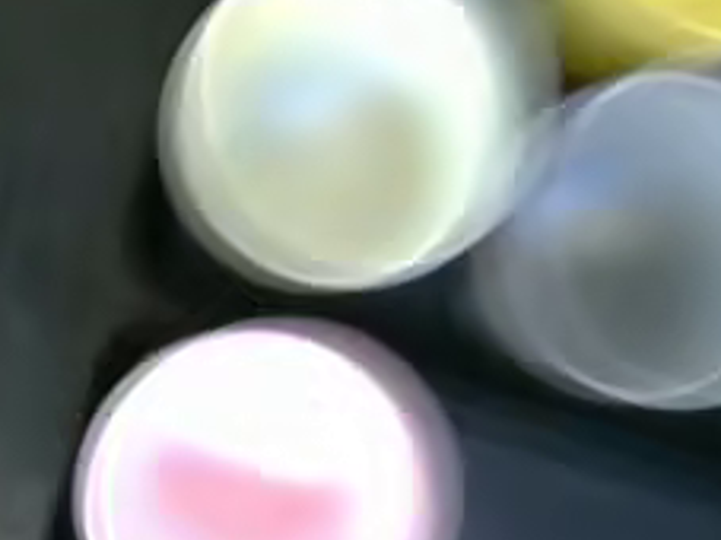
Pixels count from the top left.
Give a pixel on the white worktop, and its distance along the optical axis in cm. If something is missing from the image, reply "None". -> None
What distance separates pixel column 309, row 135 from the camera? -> about 25.6 cm
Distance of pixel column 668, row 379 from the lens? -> about 25.3 cm
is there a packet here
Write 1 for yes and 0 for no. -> 0
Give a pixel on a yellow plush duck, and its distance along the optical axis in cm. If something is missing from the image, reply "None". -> None
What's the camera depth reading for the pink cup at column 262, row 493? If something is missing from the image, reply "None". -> about 24.3 cm
